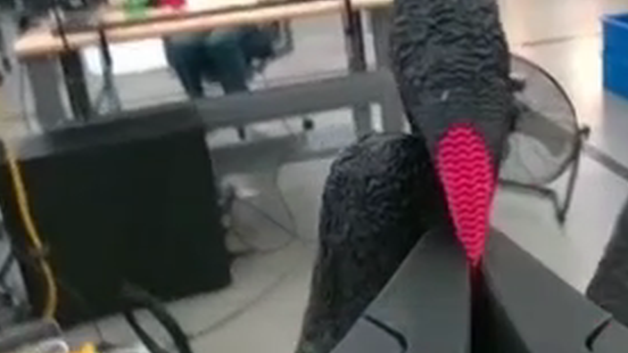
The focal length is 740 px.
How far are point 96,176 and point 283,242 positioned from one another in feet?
2.551

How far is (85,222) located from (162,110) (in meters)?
0.421

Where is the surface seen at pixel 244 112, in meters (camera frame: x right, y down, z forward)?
(-0.226, -0.218, 2.534)

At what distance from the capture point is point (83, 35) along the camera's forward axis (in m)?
2.424

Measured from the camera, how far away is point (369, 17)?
269.0 cm

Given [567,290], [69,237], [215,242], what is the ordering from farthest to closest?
[215,242] → [69,237] → [567,290]

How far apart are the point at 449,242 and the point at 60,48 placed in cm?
249.0

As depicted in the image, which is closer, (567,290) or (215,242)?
(567,290)

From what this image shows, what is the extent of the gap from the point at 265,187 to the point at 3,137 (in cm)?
116.1

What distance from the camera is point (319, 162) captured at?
11.004ft

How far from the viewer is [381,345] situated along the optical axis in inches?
2.77

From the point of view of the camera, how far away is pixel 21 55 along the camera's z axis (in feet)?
7.982

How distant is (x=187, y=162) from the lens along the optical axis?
2.310 metres

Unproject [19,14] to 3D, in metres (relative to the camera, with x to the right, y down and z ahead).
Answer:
(-1.049, -0.586, 2.756)

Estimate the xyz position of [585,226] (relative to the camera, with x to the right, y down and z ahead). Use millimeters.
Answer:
(1016, 187, 2660)

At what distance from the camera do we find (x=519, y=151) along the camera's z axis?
2.890m

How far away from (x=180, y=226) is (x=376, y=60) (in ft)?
3.331

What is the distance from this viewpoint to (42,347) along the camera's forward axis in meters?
2.285

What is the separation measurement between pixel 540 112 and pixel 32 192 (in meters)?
1.796

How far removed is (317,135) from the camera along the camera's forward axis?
3254mm

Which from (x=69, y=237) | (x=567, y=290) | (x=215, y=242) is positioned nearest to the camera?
(x=567, y=290)

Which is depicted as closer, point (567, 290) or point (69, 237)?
point (567, 290)

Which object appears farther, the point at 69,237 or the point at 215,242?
the point at 215,242
